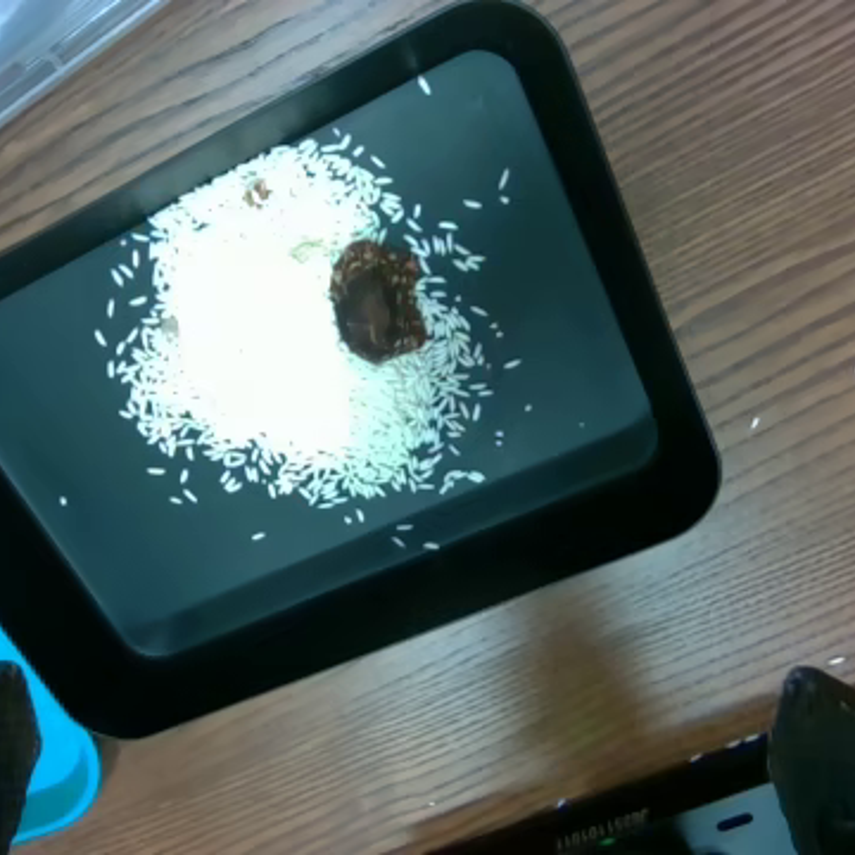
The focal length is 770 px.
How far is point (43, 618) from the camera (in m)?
0.318
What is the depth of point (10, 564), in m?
0.313
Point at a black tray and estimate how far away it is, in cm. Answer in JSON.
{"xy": [165, 616], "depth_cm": 34.1}
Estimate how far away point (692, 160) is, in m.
0.267
